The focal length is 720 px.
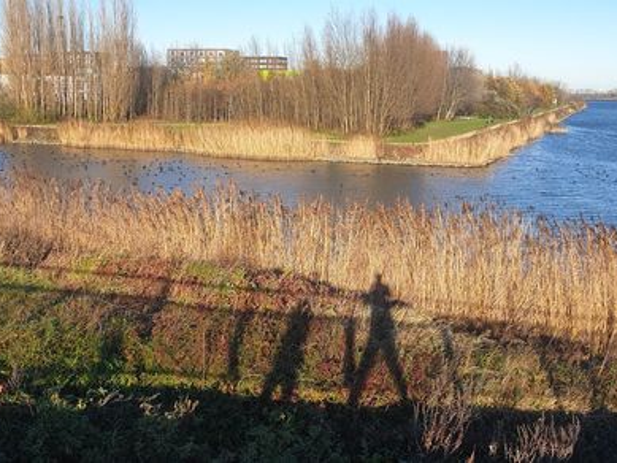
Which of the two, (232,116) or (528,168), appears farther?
(232,116)

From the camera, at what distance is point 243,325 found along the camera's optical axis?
279 inches

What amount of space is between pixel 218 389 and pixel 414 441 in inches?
66.9

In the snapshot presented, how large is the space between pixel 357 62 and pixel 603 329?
28.1m

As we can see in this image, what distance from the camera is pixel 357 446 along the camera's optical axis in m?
5.29

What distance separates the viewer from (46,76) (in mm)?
42497

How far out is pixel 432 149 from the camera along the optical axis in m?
30.4

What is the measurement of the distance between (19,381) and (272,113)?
3316cm

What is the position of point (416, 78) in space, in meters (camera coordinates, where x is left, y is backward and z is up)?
(-5.69, -37.84, 8.07)

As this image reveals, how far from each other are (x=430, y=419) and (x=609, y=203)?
16.6 meters

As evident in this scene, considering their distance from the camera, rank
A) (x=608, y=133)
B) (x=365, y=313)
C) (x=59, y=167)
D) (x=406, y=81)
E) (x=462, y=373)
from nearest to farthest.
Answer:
(x=462, y=373), (x=365, y=313), (x=59, y=167), (x=406, y=81), (x=608, y=133)

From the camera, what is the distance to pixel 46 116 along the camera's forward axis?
139 feet

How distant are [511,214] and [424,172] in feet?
59.1

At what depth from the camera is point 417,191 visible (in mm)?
22568

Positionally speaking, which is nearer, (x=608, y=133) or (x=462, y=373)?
(x=462, y=373)

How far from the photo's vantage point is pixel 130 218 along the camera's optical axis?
1049cm

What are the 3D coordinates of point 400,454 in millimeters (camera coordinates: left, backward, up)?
(-655, -5112, -1588)

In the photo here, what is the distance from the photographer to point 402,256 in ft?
30.3

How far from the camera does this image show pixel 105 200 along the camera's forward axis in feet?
36.9

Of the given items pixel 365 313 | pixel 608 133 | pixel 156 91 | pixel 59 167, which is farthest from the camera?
pixel 608 133

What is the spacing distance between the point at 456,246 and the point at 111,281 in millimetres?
4236
